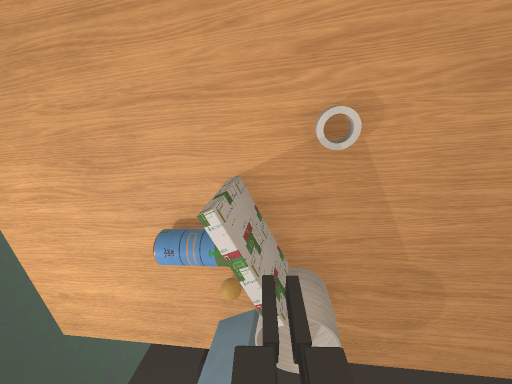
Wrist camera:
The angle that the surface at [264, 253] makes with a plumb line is 0 deg.
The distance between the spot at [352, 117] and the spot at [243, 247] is 18.1 centimeters.
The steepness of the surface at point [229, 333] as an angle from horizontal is 90 deg.
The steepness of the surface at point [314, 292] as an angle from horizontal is 85 deg.
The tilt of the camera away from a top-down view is 24 deg.
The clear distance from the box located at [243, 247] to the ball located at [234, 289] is 6.6 centimeters.
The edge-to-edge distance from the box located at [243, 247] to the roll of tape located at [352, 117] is 11.2 centimeters.
